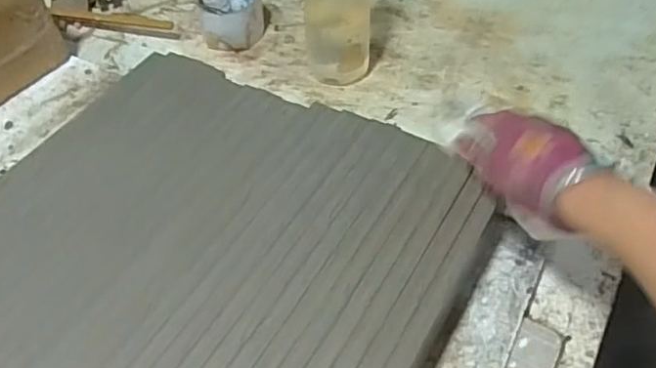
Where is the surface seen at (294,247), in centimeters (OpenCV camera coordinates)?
(-2.6, 5.0, 47.4)

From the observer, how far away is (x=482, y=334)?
1.609ft

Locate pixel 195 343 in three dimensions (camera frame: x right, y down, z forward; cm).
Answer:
(-9.4, 11.3, 42.3)

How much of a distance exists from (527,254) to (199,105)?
33.5 centimetres

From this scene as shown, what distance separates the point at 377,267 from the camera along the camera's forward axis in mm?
459

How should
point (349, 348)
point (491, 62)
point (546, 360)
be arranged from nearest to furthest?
1. point (349, 348)
2. point (546, 360)
3. point (491, 62)

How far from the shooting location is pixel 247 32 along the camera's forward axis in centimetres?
77.0

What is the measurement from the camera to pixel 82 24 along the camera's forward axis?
2.675ft

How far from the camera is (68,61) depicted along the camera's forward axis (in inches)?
29.52

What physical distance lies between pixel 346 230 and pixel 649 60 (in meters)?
0.49

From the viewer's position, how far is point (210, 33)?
77.1cm

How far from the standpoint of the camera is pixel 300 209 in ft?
1.63

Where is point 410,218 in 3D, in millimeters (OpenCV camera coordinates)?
(66, 28, 491)

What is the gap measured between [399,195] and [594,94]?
1.131 ft

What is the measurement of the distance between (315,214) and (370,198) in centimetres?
4.8

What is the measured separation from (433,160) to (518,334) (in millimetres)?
158

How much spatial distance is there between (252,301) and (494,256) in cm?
22.7

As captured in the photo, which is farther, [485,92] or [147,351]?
[485,92]

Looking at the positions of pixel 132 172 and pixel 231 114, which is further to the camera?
pixel 231 114

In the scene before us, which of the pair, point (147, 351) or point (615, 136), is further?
point (615, 136)

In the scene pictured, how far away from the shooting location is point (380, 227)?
0.48m

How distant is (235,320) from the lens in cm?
43.3

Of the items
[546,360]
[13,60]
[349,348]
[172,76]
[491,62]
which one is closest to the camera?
[349,348]
